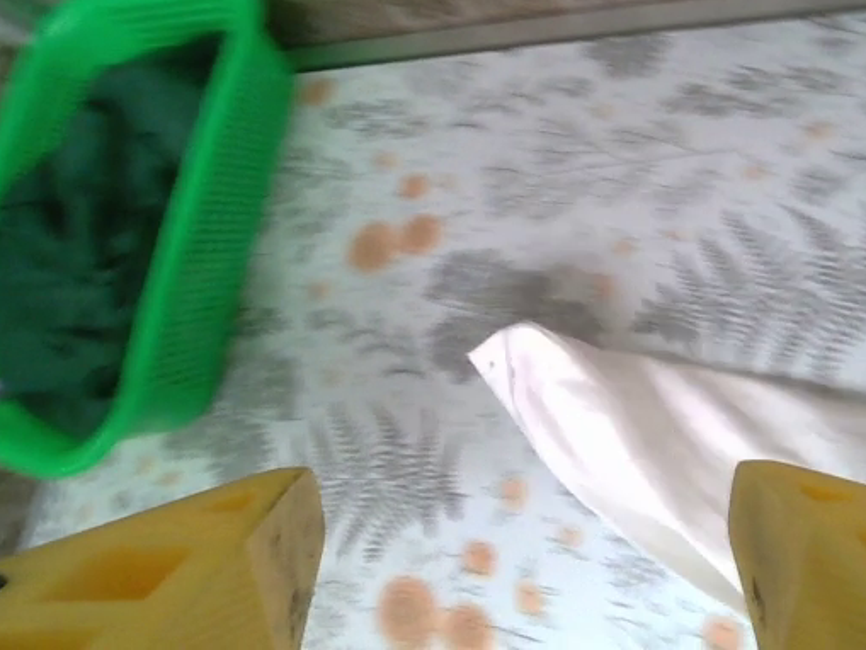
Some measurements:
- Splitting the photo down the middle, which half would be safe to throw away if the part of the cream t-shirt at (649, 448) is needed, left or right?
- left
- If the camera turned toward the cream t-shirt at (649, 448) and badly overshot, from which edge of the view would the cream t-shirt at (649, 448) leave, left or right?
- left
